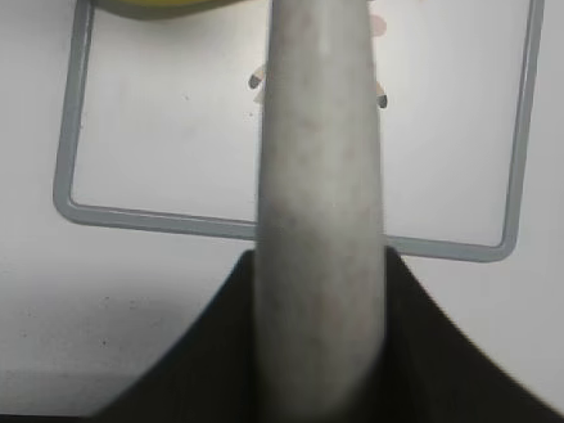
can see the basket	no
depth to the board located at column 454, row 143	12.1 inches
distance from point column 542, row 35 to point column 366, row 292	10.7 inches
